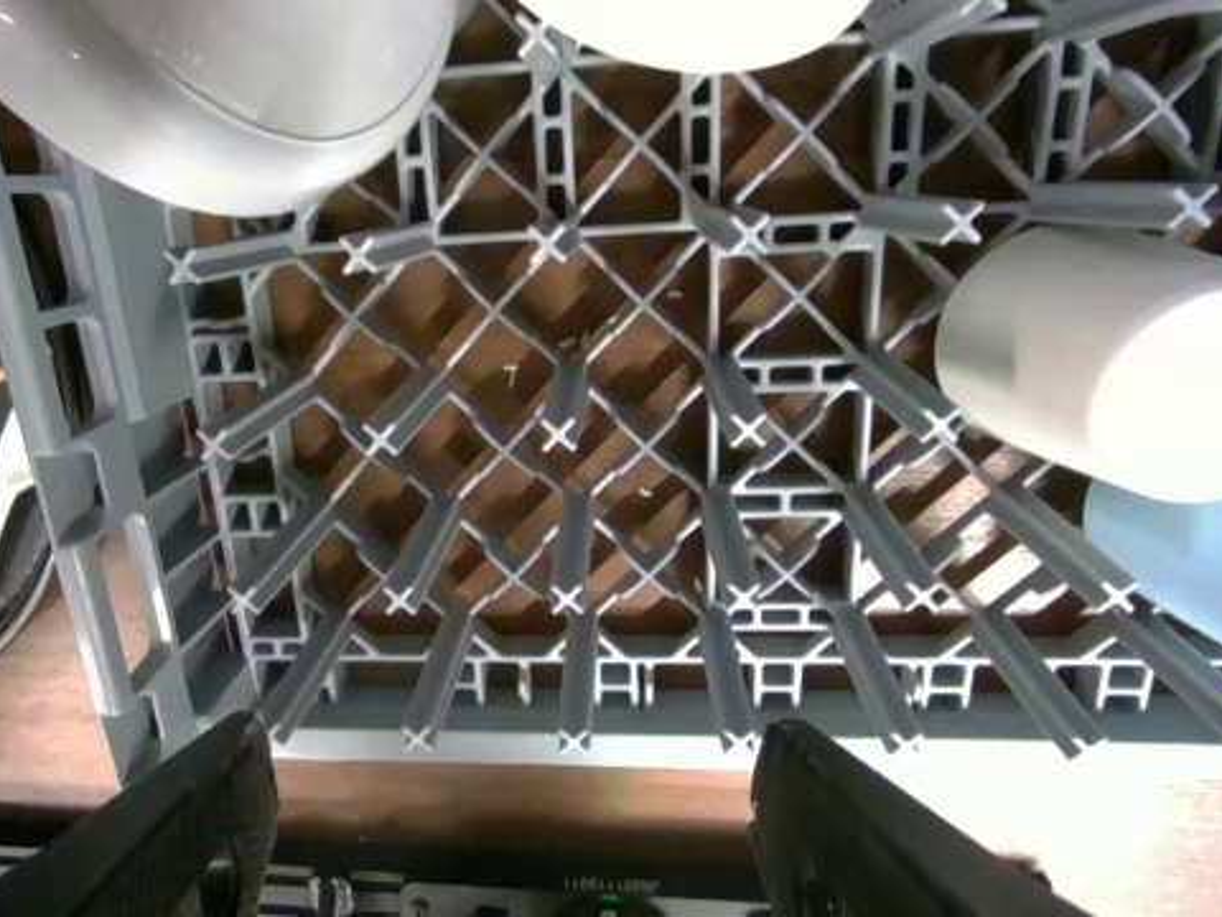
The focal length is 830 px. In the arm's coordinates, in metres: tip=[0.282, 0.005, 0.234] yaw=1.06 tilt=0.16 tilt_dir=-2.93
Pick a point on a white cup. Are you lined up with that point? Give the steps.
White cup: pixel (1136, 355)
Going straight down, the gripper lands at: (572, 431)
Error right in the image: about 0.129 m
Error up in the image: about 0.028 m
Image right, in the arm's axes = (cos(yaw), sin(yaw)) = (cos(1.06), sin(1.06)) = (0.489, 0.872)
Image up, in the arm's axes = (-sin(yaw), cos(yaw)) = (-0.872, 0.489)
Move = error right * image right + error up * image up = 0.129 * (0.489, 0.872) + 0.028 * (-0.872, 0.489) = (0.039, 0.126) m
Goal = tip + move = (0.282, 0.005) + (0.039, 0.126) = (0.321, 0.131) m
Length of the move = sqrt(0.039^2 + 0.126^2) = 0.132 m
Lined up (within 0.02 m)? 0.132 >= 0.02, so no
